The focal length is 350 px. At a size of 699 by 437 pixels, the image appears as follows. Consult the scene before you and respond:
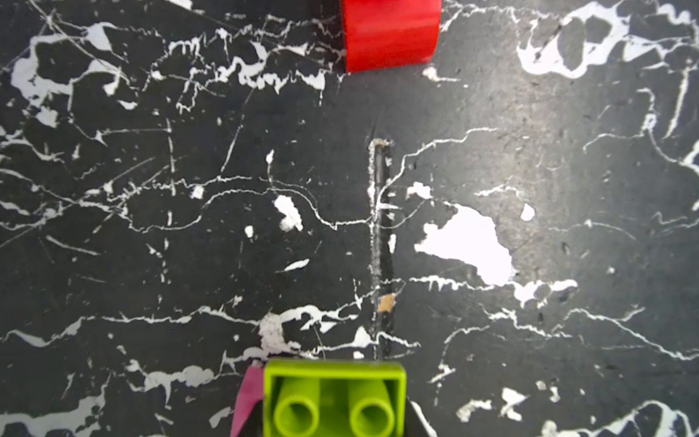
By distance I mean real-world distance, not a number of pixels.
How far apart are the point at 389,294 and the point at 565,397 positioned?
0.089 meters

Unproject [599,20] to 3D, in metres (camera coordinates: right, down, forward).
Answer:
(0.095, -0.070, 0.137)

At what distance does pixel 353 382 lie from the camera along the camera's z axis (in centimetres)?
7.5

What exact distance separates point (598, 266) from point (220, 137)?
0.526 ft

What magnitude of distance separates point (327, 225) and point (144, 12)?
0.326 feet

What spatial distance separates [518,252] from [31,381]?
20.6 centimetres

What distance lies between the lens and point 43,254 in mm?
131

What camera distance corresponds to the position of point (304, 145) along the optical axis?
0.134m

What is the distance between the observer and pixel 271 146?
0.437ft

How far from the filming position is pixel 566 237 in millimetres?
146

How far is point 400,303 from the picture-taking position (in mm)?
145

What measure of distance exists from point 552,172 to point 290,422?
130 millimetres

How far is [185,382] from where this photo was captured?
0.142 metres

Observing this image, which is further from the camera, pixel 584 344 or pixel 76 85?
pixel 584 344

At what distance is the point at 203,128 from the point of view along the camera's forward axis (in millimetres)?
130

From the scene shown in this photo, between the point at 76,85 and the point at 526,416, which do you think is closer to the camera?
the point at 76,85

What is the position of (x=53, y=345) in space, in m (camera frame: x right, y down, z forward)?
(-0.121, 0.048, 0.136)

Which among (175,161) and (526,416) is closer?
(175,161)

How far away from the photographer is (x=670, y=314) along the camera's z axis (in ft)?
0.506

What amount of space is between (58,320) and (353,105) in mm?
142

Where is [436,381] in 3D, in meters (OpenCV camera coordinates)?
(0.036, 0.065, 0.150)
